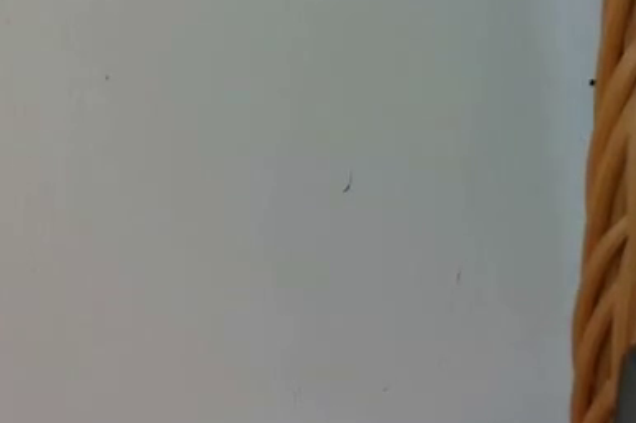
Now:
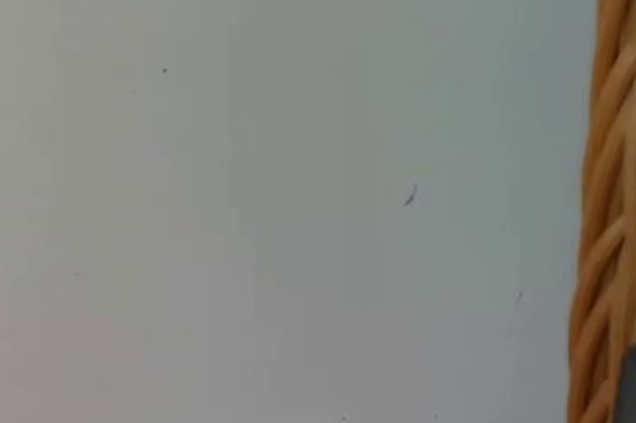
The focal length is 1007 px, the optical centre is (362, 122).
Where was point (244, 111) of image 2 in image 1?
[186, 113]
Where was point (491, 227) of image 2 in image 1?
[428, 212]
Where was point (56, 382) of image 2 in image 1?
[22, 373]
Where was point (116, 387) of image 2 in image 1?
[79, 376]
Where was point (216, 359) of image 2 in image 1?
[173, 346]
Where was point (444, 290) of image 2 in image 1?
[386, 272]
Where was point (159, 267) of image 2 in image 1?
[113, 262]
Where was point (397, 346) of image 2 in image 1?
[345, 327]
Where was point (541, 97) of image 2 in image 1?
[466, 89]
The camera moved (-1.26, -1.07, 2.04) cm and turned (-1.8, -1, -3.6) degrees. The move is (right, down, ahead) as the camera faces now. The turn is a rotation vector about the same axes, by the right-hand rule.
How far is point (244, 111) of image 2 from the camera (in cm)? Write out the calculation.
Match in image 1: (186, 113)
Lens distortion: small
With the camera's turn undone = (186, 113) rotated by (1.8, 1, 3.6) degrees = (206, 71)
Shift in y = 71 − 111 = -40 px
Pixels from centre = 71 − 122 = -51 px
Depth = (focal length × move down − pixels from centre × move ahead) / shift = (1007 × (-1.07) − (-51) × 2.04) / (-40) = (-1077.49 − (-104.04)) / (-40) = -973.45 / (-40) = 24.3 cm
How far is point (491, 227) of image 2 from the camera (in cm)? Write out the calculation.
Match in image 1: (428, 212)
Lens distortion: small
With the camera's turn undone = (428, 212) rotated by (1.8, 1, 3.6) degrees = (441, 185)
Shift in x = 441 − 491 = -50 px
Pixels from centre = 441 − 362 = 79 px
Depth = (focal length × move right − pixels from centre × move ahead) / shift = (1007 × (-1.26) − 79 × 2.04) / (-50) = (-1268.82 − 161.16) / (-50) = -1429.98 / (-50) = 28.6 cm
